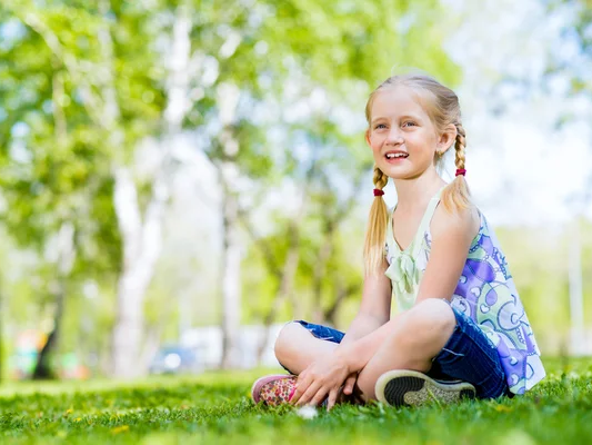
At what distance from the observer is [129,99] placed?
53.2 feet

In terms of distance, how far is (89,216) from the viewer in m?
26.4

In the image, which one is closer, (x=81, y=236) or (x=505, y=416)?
(x=505, y=416)

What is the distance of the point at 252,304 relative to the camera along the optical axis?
3958 cm

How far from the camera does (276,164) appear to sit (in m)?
25.0

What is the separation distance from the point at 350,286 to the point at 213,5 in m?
18.5

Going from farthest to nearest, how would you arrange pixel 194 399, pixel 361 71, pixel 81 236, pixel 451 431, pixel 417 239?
pixel 81 236 → pixel 361 71 → pixel 194 399 → pixel 417 239 → pixel 451 431

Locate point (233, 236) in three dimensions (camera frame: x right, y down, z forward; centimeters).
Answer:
(-168, 37, 2128)

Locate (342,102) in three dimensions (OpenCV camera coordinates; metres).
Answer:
(1.38, -3.54, 23.39)

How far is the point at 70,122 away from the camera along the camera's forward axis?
20.9 m

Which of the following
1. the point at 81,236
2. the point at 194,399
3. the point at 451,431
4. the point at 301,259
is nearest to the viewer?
the point at 451,431

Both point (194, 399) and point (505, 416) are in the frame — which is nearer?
point (505, 416)

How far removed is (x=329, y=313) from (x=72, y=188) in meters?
11.8

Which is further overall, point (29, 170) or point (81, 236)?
point (81, 236)

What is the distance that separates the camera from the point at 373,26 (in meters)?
19.8

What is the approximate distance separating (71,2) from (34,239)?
39.7ft

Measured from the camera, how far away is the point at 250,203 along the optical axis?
25.7 meters

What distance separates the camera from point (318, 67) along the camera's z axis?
63.2ft

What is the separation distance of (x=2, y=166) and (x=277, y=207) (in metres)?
14.8

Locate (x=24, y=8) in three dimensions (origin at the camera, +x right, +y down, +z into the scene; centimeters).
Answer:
(-466, -368, 1354)

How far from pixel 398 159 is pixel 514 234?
39.7 metres

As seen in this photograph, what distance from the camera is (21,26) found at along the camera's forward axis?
61.0ft

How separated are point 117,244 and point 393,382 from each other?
1055 inches
